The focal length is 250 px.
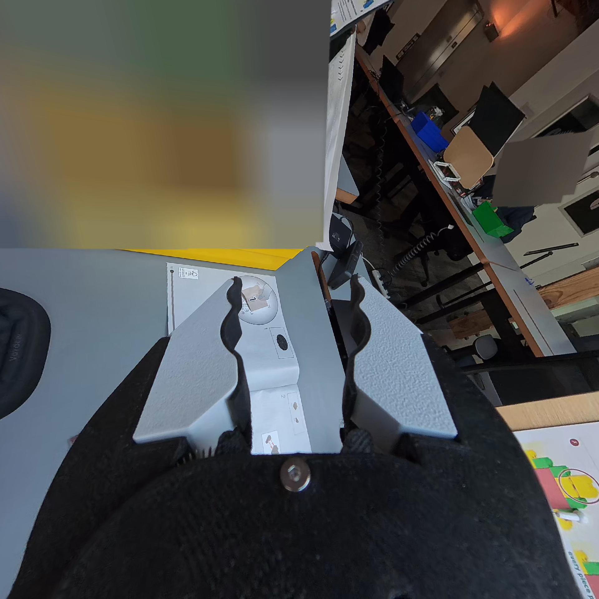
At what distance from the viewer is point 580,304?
288.1cm

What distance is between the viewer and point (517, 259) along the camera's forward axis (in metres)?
3.644

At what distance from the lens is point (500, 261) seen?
5.036 ft

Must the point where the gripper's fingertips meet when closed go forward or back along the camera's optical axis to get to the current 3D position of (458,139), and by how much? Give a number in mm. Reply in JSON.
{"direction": "forward", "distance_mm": 1501}

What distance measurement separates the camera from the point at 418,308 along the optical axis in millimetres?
2303

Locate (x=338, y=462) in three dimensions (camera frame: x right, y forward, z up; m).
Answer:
(0.008, 0.052, -0.034)

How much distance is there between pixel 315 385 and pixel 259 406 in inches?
4.08

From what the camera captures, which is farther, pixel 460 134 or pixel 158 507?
pixel 460 134

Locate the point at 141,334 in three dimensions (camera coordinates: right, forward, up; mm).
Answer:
(-187, 296, -41)

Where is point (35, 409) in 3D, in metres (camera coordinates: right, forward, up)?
(-0.235, 0.224, -0.098)

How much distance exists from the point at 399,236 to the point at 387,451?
9.274ft

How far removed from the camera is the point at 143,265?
335 millimetres

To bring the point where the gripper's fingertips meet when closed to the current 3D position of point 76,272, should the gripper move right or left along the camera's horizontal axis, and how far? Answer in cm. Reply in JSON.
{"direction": "left", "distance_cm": 25.4}

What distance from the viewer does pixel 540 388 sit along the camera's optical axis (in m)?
0.872

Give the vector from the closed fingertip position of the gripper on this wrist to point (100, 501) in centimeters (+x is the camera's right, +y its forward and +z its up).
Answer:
(-3.8, -10.3, -5.3)

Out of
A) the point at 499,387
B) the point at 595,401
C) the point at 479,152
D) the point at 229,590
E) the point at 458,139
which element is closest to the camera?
the point at 229,590

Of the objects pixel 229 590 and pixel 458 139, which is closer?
pixel 229 590

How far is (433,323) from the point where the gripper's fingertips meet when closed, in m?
2.524

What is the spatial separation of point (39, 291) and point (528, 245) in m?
4.830

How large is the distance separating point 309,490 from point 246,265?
39.5cm

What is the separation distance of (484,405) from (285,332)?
1.155 feet

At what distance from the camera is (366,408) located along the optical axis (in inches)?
2.70

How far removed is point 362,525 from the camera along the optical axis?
0.043m

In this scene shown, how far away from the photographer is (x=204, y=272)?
38.0 centimetres

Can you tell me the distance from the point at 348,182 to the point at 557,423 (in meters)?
0.638

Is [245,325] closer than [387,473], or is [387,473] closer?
[387,473]

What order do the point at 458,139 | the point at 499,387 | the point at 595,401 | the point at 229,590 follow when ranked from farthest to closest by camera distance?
the point at 458,139, the point at 499,387, the point at 595,401, the point at 229,590
